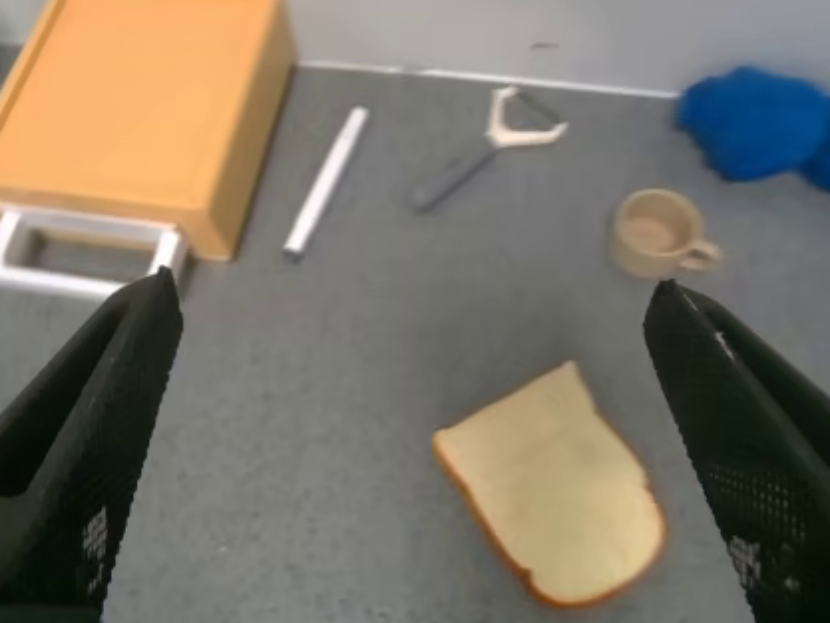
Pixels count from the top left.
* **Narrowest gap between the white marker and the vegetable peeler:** 59 mm
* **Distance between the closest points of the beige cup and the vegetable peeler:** 87 mm
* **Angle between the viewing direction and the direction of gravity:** 24 degrees
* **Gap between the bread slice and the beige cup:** 84 mm
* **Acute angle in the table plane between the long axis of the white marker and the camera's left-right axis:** 70 degrees
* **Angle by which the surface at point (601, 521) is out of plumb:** 89 degrees
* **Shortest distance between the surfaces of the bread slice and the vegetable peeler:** 157 mm
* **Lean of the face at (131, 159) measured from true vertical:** 89 degrees
